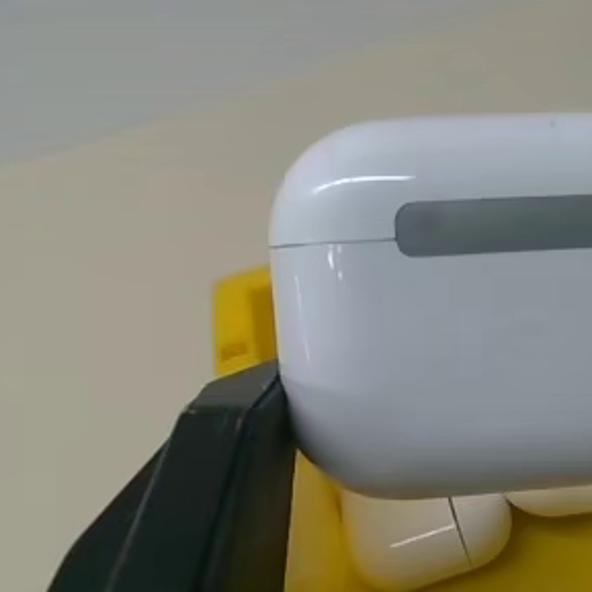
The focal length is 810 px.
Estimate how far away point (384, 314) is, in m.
0.085
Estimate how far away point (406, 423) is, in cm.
8.6
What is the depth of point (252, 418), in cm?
8.1
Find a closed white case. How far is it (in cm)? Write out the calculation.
Pixel: (492, 326)
Opposite edges: (484, 114), (501, 493)
Size in pixels = √((501 − 484)² + (493 − 114)²) = 379 px
True size ≈ 4.2 cm
Depth = focal length × true size ÷ size in pixels = 810 × 4.2 ÷ 379 = 9.0 cm
